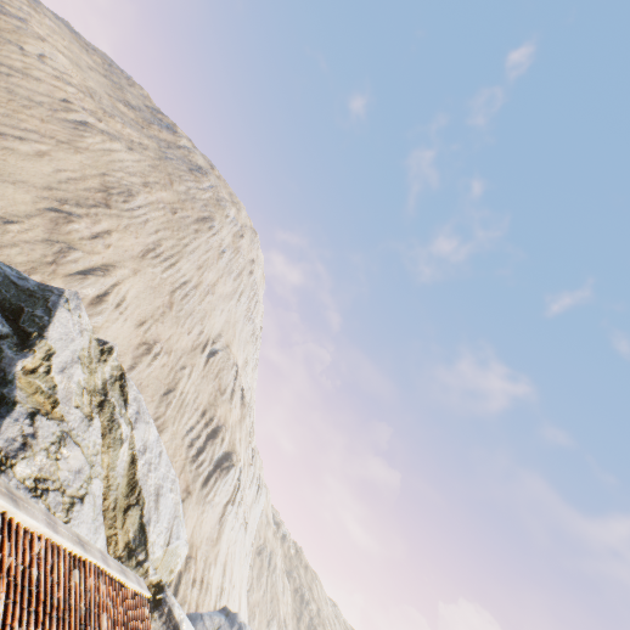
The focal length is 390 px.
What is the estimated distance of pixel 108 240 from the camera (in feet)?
125

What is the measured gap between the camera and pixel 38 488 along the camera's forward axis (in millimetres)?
10855

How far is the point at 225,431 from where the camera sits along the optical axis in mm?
47230

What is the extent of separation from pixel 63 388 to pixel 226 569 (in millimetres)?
35166

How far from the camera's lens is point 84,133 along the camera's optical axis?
4180cm

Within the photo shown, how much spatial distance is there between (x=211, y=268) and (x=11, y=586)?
57.8 meters

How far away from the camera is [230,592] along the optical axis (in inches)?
1603

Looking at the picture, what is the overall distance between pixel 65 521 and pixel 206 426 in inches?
1339

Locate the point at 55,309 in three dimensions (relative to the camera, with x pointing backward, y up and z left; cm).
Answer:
(-1468, 22, 988)

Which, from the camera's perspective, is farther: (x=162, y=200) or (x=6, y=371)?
(x=162, y=200)

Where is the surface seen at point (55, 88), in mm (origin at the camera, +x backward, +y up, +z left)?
(-41197, 24139, 27902)

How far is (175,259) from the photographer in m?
50.0

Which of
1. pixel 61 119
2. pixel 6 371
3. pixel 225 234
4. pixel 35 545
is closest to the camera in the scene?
pixel 35 545

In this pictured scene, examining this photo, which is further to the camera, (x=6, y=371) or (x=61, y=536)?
(x=6, y=371)

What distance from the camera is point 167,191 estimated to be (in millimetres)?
54438

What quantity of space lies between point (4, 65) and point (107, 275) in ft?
72.5

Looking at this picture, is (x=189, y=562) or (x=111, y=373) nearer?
(x=111, y=373)

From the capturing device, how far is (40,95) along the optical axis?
3866cm

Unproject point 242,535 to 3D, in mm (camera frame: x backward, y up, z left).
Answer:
(-49993, -28149, 9596)

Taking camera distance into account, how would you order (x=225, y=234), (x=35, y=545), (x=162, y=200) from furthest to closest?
(x=225, y=234) → (x=162, y=200) → (x=35, y=545)

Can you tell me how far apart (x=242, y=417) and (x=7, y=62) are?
47048mm

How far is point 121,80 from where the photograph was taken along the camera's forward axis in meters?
69.0

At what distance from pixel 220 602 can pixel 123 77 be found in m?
83.3
